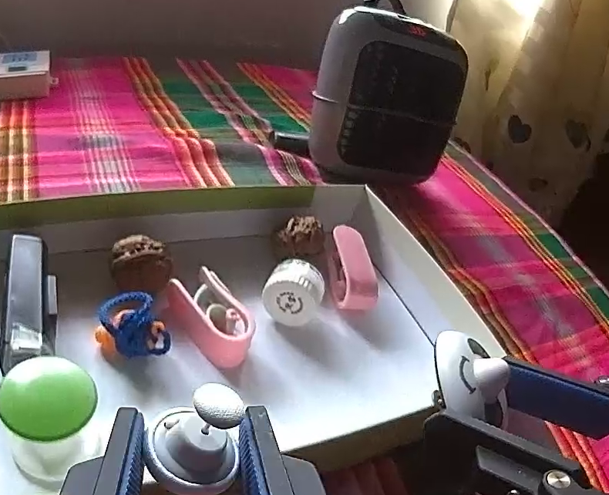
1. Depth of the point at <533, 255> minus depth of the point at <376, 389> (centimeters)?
around 17.3 cm
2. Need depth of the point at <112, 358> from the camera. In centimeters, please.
around 18.2 cm
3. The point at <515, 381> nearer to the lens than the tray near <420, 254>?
yes
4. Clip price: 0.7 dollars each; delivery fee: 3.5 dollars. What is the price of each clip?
0.7 dollars each
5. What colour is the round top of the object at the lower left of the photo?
The round top is green.
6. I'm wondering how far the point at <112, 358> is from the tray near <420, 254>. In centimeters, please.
around 16.8 cm
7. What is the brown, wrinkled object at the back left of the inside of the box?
It looks like a walnut.
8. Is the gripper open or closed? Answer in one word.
Open
